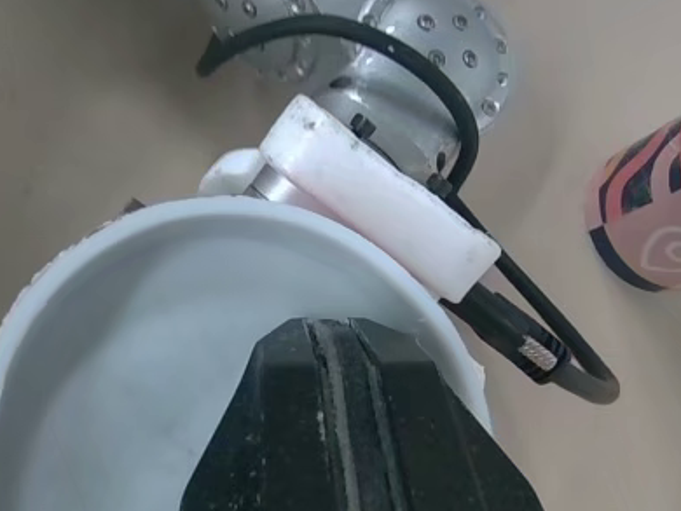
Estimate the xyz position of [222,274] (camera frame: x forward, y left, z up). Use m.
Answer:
(0.097, 0.017, -0.003)

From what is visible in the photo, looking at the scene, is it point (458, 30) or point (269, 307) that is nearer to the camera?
point (269, 307)

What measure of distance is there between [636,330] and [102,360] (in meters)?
0.253

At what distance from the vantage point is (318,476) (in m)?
0.061

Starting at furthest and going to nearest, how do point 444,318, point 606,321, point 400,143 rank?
point 606,321, point 400,143, point 444,318

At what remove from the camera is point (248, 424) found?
0.072 meters

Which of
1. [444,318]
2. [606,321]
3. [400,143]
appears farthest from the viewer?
[606,321]

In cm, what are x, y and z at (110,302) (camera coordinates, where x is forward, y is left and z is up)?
(8.8, 3.0, -0.6)

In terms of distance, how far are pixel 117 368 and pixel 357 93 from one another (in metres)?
0.118

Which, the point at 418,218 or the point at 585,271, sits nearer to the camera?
the point at 418,218

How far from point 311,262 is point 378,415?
0.110ft

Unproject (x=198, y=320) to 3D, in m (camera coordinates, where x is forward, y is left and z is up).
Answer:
(0.098, 0.021, -0.009)

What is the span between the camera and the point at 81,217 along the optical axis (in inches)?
8.51

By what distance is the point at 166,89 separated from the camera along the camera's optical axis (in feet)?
0.793

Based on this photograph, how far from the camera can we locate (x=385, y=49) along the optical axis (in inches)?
7.17

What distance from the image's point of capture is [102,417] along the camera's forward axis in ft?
0.296

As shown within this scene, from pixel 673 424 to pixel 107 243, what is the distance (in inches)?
10.52

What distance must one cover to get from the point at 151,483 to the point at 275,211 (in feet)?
0.137

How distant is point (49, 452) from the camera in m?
0.084

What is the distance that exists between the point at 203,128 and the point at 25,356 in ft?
0.581

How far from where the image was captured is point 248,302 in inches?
3.96

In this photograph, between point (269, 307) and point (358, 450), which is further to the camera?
point (269, 307)

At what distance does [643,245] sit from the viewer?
10.96 inches
